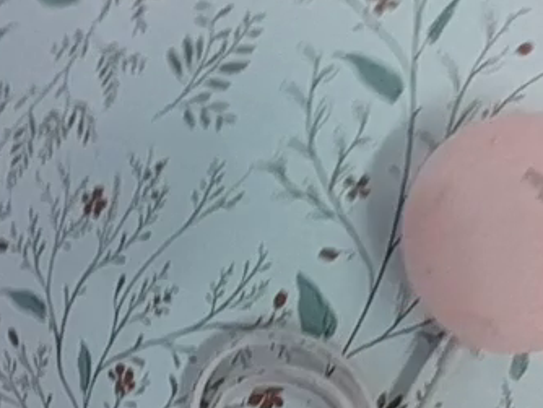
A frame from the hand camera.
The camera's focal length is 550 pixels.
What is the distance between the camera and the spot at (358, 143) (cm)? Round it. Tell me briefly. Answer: The spot at (358, 143) is at a depth of 25 cm.
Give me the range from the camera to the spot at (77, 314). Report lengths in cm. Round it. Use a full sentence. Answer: Looking through the camera, the spot at (77, 314) is about 27 cm away.
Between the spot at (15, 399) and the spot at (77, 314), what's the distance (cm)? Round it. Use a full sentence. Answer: In the real scene, the spot at (15, 399) and the spot at (77, 314) are separated by 7 cm, point to point.
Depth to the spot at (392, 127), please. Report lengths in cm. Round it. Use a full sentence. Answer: The estimated depth of the spot at (392, 127) from the camera is 24 cm.
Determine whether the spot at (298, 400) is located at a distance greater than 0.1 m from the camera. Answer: yes
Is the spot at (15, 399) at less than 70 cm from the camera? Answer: yes
